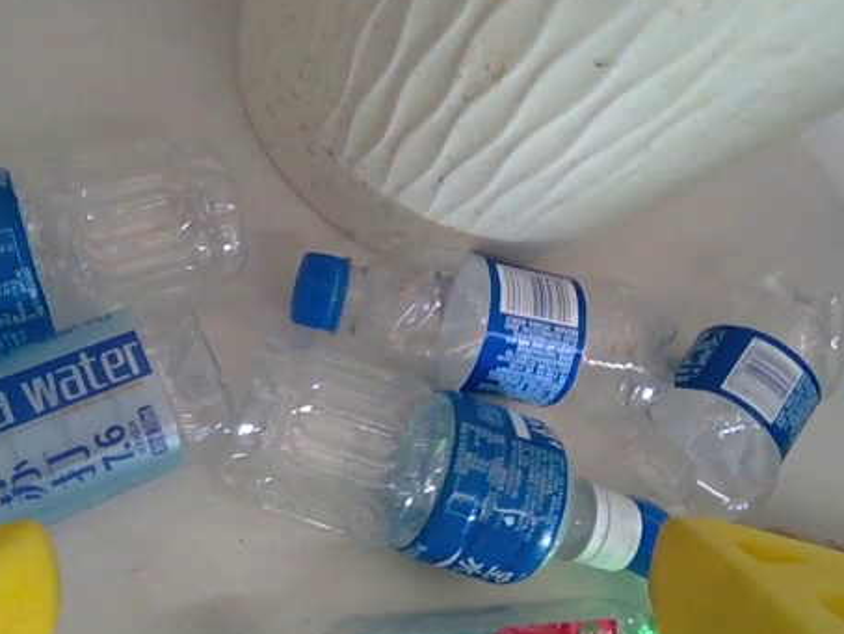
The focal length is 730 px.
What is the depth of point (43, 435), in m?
0.219
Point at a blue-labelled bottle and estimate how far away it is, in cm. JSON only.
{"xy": [454, 480], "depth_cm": 24.5}
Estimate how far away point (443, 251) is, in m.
0.291
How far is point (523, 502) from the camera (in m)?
0.249
